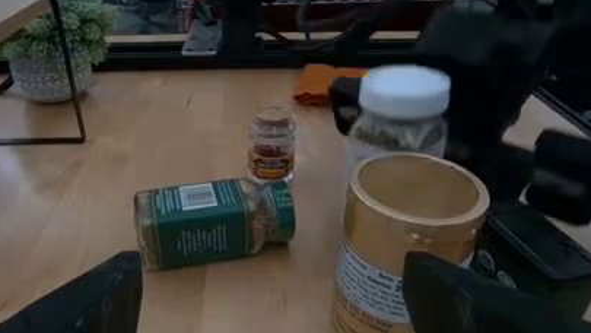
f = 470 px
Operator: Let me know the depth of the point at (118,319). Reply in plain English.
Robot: Looks like 8.5 cm.
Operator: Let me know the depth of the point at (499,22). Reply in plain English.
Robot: Looks like 29.4 cm.
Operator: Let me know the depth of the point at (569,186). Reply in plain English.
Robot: Looks like 29.7 cm.
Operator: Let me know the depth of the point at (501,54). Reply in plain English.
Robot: Looks like 28.8 cm.
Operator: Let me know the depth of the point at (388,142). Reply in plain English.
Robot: Looks like 26.6 cm.
